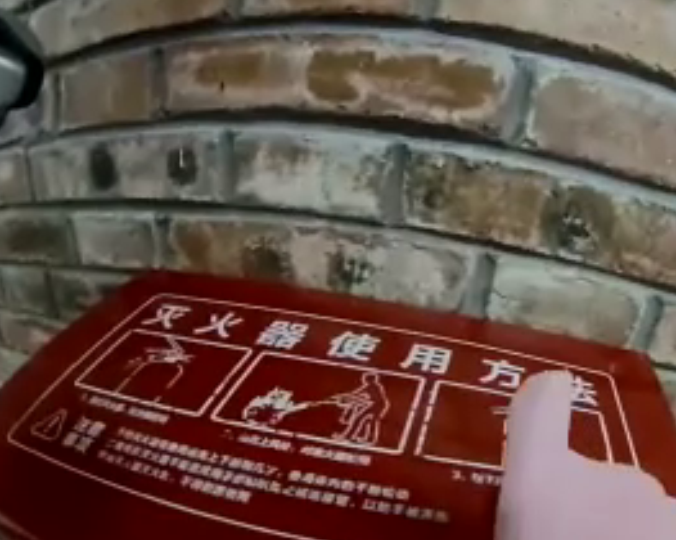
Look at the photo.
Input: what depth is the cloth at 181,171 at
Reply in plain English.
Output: I can't spot any cloth.
Input: Are the camera and the spot at pixel 463,415 more than 0.061 m apart? Yes or no?
Output: Yes
